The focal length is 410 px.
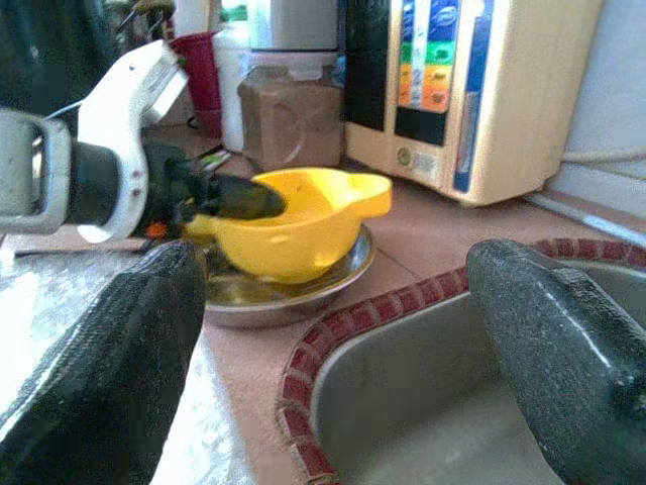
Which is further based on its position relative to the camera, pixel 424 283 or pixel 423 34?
pixel 423 34

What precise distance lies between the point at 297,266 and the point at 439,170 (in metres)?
0.205

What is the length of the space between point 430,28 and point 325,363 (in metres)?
0.308

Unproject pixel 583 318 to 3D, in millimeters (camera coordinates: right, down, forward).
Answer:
(43, 13, 63)

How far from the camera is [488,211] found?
0.407 meters

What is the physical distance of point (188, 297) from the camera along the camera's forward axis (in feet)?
0.277

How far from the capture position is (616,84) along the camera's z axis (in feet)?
1.282

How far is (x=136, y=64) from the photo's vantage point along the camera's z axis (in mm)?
240

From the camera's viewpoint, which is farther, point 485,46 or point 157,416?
point 485,46

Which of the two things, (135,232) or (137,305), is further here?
(135,232)

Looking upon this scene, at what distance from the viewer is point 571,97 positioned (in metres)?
0.398

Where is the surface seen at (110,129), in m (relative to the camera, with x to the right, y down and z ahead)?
(-0.117, -0.060, 0.227)

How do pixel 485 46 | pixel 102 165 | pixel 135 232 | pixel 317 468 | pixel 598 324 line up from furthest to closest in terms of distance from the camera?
pixel 485 46, pixel 135 232, pixel 102 165, pixel 317 468, pixel 598 324

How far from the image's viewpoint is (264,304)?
238 mm

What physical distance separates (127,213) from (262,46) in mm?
342

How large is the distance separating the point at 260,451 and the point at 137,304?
0.138 meters

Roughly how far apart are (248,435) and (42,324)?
0.542 ft

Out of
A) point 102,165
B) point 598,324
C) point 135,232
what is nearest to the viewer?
point 598,324

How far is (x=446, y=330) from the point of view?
1.012 feet

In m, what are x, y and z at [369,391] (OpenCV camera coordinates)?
(0.037, 0.111, 0.285)

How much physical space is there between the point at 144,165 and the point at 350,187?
0.479 ft

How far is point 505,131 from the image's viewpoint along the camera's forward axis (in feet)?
1.146

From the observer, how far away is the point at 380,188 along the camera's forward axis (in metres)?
0.290
